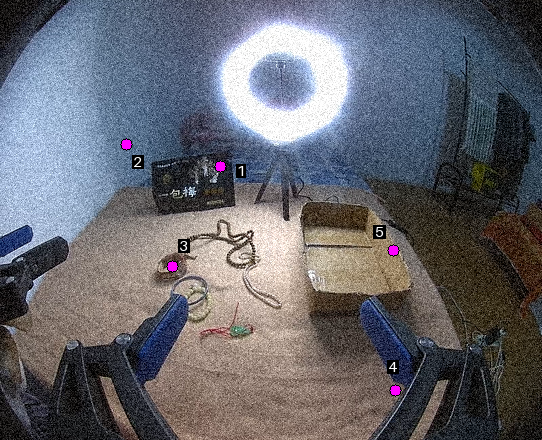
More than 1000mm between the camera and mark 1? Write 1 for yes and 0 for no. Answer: 0
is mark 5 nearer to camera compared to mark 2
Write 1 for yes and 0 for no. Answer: 1
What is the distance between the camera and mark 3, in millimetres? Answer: From the lens, mark 3 is about 387mm away.
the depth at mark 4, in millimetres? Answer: Measured from the camera, mark 4 is 192mm away.
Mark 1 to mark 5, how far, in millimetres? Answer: Mark 1 and mark 5 sit about 473mm from each other.
